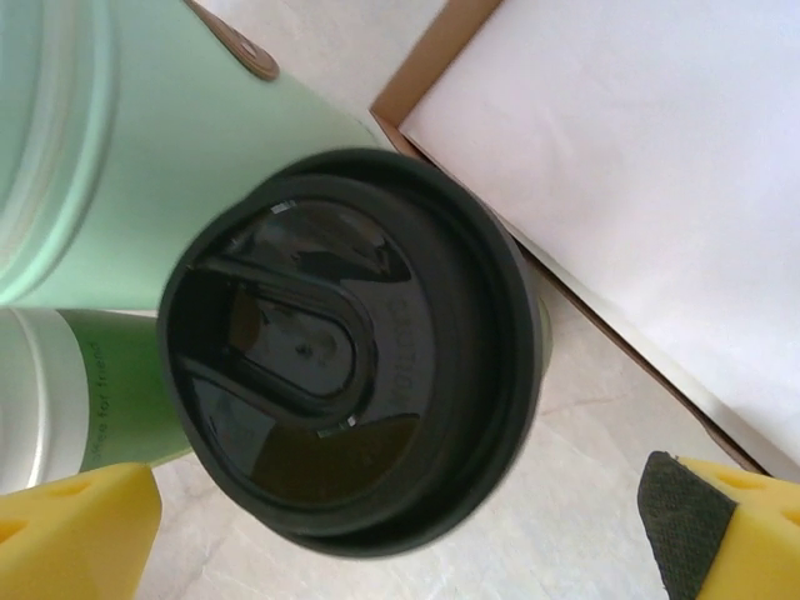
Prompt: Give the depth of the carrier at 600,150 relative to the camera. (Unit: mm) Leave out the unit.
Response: 148

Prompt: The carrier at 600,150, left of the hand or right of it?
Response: right

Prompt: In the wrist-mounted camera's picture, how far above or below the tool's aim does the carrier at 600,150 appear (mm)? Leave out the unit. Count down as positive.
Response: -48

